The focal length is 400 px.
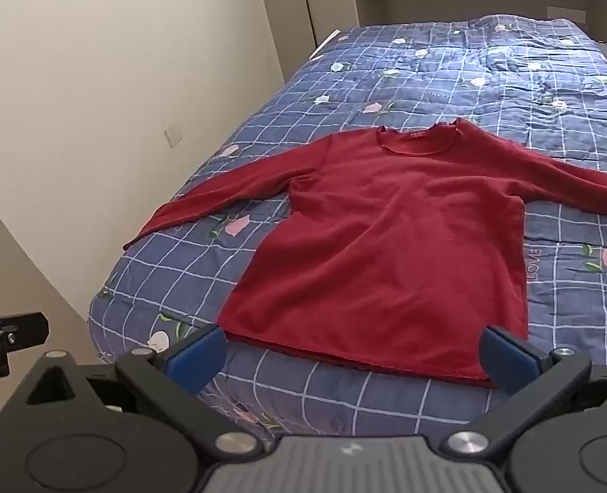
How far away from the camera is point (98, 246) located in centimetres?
142.3

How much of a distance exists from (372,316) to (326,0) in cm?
200.9

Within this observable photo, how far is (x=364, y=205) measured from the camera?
0.640 metres

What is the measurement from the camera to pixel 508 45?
1.030 m

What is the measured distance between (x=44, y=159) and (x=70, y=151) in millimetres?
115

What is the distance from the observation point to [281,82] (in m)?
2.360

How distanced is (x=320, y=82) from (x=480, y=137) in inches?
23.47

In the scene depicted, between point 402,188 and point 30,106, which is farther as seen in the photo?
point 30,106

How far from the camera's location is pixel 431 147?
28.26 inches

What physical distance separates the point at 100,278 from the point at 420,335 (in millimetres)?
1392

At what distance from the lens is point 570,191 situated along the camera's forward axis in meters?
0.515

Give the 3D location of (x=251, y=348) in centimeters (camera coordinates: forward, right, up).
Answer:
(50.1, -7.0, -13.2)

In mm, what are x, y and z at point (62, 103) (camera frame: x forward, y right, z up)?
(1167, -885, 494)

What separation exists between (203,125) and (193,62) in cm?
32.1

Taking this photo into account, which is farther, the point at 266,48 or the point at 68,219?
the point at 266,48

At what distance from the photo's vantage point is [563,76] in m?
0.813

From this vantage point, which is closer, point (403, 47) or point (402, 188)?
point (402, 188)

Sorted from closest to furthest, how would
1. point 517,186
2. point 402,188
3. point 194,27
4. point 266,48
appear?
1. point 517,186
2. point 402,188
3. point 194,27
4. point 266,48

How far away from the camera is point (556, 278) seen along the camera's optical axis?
440 mm

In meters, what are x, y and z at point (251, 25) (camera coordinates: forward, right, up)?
(1.993, -0.329, 1.243)

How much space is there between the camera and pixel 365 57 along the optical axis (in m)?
1.184

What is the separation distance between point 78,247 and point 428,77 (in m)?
1.340

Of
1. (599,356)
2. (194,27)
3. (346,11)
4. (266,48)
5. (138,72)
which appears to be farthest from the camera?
(266,48)
